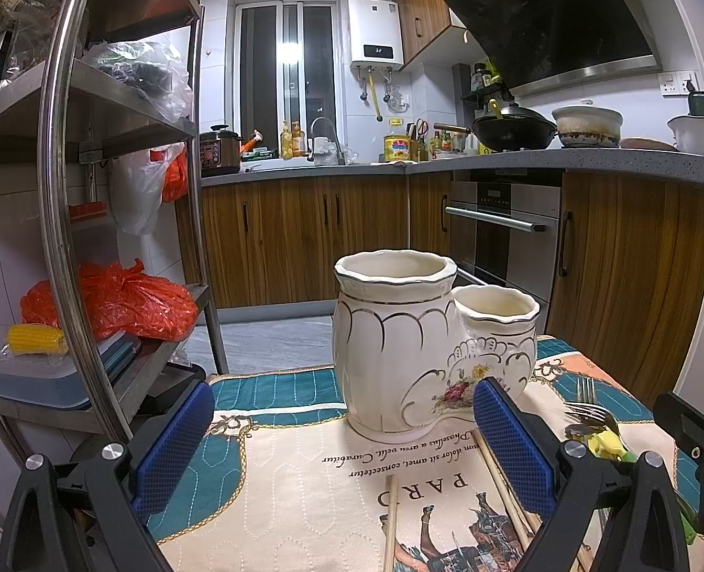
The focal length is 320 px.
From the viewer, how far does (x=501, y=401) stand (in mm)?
92

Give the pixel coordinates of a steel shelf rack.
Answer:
[61,213]

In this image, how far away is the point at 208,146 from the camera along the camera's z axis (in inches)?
57.55

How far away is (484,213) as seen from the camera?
0.900m

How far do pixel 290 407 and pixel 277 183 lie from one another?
140.9cm

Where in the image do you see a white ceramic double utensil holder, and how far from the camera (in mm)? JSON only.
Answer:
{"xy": [424, 349], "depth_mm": 195}

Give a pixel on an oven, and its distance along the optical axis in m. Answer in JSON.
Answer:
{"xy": [497, 234], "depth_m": 0.908}

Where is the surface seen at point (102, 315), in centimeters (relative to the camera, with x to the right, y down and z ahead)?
(-38.4, 4.3, 38.8)

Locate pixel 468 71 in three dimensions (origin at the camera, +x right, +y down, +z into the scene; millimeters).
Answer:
(754, -1376, 1637)

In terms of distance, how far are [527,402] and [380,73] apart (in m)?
2.255

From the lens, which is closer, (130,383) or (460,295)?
(460,295)

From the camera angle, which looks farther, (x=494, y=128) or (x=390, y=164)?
(x=390, y=164)

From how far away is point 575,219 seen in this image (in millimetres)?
579

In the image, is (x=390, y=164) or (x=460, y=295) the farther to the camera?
(x=390, y=164)

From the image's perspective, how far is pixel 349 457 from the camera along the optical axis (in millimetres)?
215

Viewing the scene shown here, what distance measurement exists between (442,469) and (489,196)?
906 millimetres

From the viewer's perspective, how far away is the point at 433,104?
5.881ft

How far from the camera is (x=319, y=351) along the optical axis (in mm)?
1395

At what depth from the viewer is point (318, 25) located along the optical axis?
1833 millimetres

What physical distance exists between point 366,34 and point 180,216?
5.382ft
